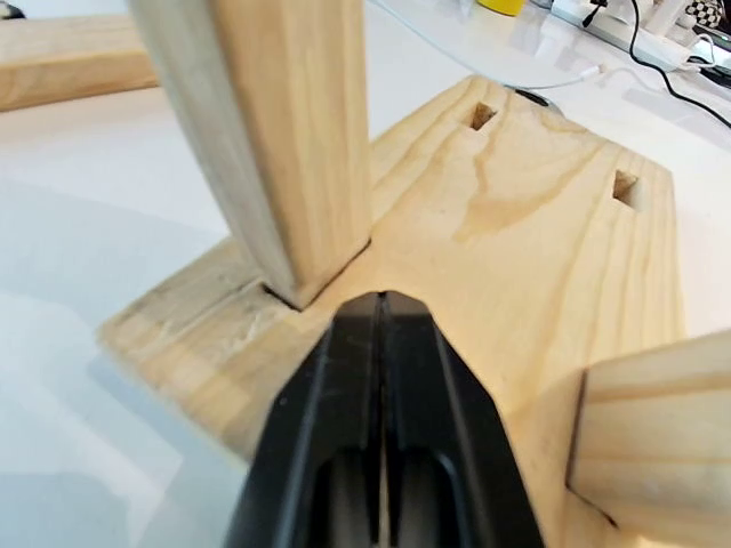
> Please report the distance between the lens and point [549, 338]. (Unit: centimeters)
11.2 cm
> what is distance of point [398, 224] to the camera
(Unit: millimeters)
128 mm
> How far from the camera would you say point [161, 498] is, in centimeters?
8.9 cm
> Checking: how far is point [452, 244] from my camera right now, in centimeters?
12.7 cm
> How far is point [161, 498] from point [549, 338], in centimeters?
12.0 cm
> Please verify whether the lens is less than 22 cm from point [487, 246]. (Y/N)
Y
